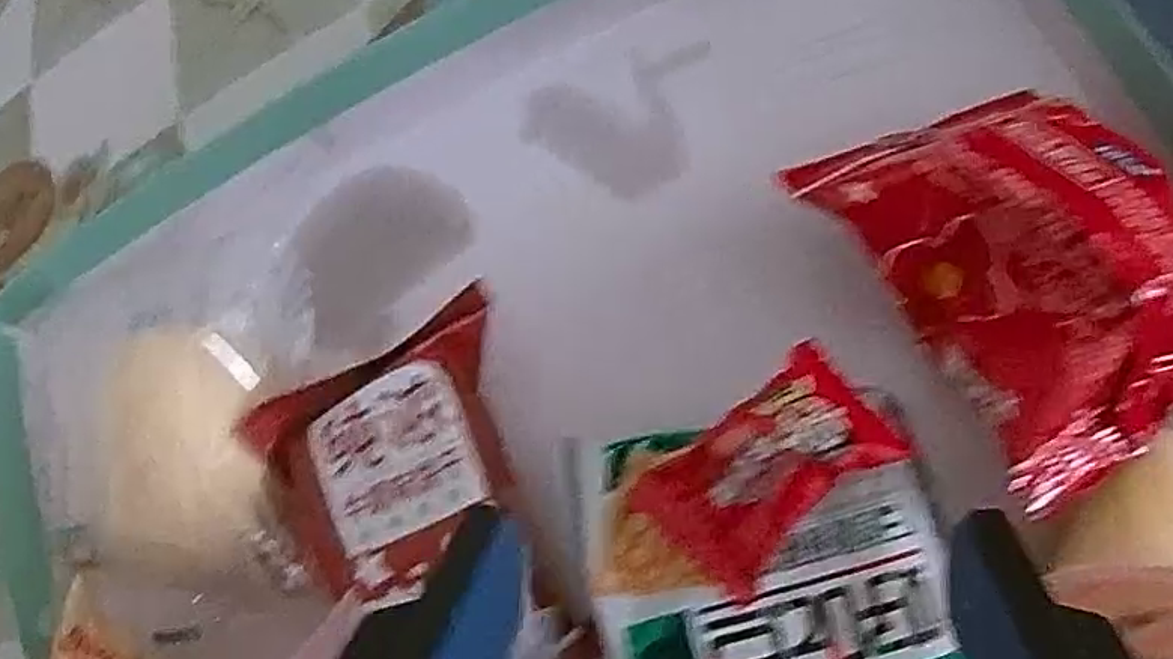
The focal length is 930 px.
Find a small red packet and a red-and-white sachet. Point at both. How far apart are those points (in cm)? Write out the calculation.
Small red packet: pixel (784, 453), depth ≈ 15.1 cm
Red-and-white sachet: pixel (387, 453), depth ≈ 17.0 cm
Gap in the image plane ≈ 7.6 cm
Depth gap = 17.0 - 15.1 = 1.9 cm
Total distance = √(gap in the image plane² + depth gap²) = √(7.6² + 1.9²) = 7.8 cm
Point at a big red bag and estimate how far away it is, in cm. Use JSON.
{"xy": [1027, 276], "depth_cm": 15.9}
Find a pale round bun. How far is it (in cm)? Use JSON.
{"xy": [167, 453], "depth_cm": 16.0}
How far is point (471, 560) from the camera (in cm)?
9.8
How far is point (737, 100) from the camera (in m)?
0.215
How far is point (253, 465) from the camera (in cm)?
17.0
